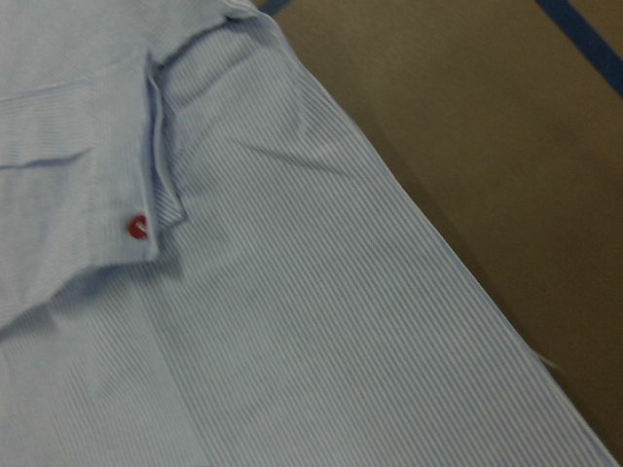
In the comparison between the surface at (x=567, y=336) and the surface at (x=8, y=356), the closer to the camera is the surface at (x=567, y=336).
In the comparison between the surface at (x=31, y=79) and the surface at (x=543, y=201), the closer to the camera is the surface at (x=543, y=201).
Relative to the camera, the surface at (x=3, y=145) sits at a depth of 26 centimetres.
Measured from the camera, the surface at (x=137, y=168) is 24 centimetres away.
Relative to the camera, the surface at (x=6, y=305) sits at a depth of 25 centimetres.
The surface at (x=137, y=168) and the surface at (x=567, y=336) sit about 22 centimetres from each other.
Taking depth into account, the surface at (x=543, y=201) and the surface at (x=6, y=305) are 28 centimetres apart.
